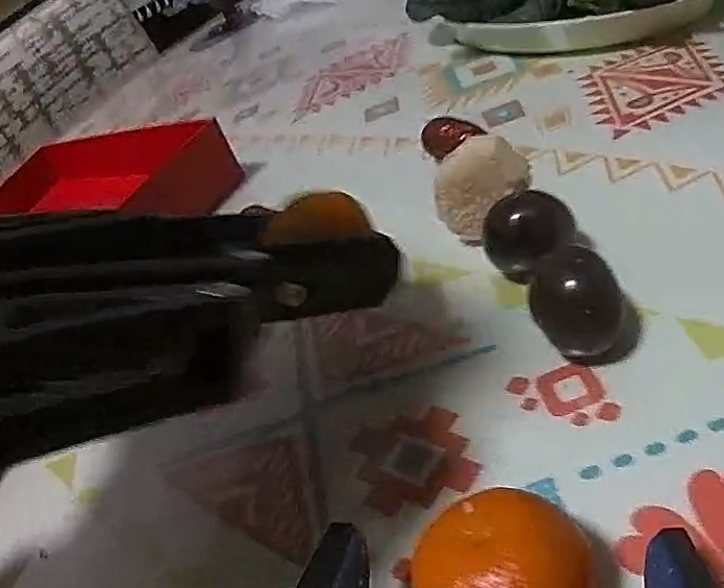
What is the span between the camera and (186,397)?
9.5 centimetres

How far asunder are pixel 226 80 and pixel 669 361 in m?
0.411

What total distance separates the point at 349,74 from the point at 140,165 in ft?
0.448

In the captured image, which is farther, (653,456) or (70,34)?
(70,34)

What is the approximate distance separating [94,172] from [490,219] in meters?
0.328

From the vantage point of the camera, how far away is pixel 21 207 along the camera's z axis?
0.434 metres

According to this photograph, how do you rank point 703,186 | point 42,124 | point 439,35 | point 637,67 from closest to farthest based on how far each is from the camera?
point 703,186 → point 637,67 → point 439,35 → point 42,124

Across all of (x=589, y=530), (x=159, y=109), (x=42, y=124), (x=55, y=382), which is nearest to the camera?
(x=55, y=382)

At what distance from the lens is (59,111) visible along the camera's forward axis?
0.771 metres

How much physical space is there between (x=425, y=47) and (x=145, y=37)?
2.129 feet

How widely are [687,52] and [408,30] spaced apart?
0.630 feet

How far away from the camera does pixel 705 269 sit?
0.166 metres

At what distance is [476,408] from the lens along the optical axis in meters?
0.162

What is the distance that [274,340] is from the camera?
21.5 cm

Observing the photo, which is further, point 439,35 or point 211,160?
point 439,35

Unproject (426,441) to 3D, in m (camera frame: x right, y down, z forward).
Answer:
(0.016, 0.038, 0.161)

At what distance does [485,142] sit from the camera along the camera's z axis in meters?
0.197

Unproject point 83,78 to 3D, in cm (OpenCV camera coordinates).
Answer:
(-39.2, -29.7, 78.8)

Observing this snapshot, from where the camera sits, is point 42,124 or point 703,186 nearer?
point 703,186

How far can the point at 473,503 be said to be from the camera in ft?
0.371

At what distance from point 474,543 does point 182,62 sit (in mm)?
589

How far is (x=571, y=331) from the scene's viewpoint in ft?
0.496

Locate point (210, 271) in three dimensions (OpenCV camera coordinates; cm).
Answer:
(-2.8, -0.4, 11.6)
